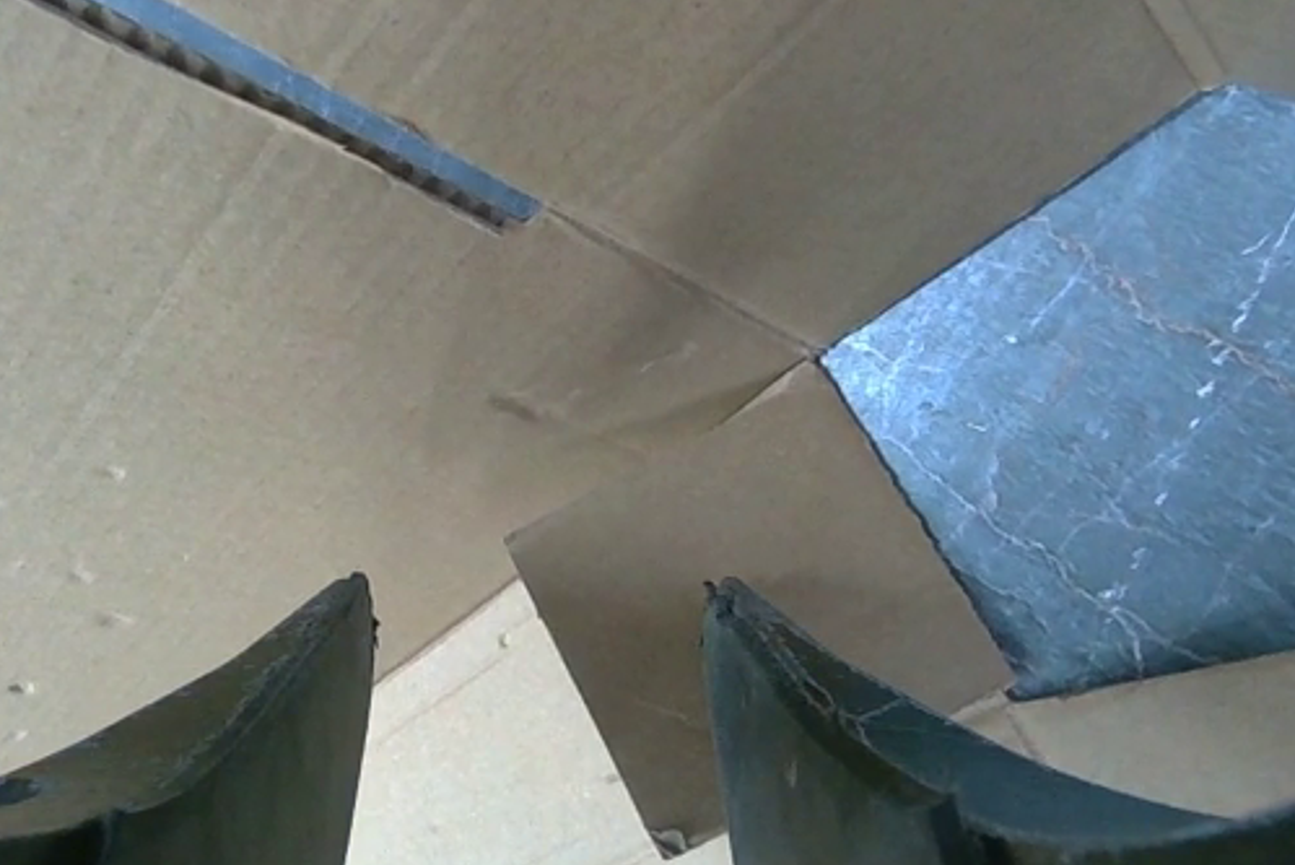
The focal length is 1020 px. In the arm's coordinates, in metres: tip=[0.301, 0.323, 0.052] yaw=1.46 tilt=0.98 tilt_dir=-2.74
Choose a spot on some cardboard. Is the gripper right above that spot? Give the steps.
Cardboard: pixel (782, 500)
Going straight down, the gripper lands at: (619, 582)
Error right in the image ~ 0.025 m
Error up in the image ~ 0.015 m
Image right, in the arm's axes = (cos(yaw), sin(yaw)) = (cos(1.46), sin(1.46)) = (0.111, 0.994)
Image up, in the arm's axes = (-sin(yaw), cos(yaw)) = (-0.994, 0.111)
Move = error right * image right + error up * image up = 0.025 * (0.111, 0.994) + 0.015 * (-0.994, 0.111) = (-0.012, 0.027) m
Target = tip + move = (0.301, 0.323) + (-0.012, 0.027) = (0.289, 0.350) m
Length of the move = sqrt((-0.012)**2 + 0.027**2) = 0.030 m
Lined up (within 0.02 m)? 0.030 >= 0.02, so no
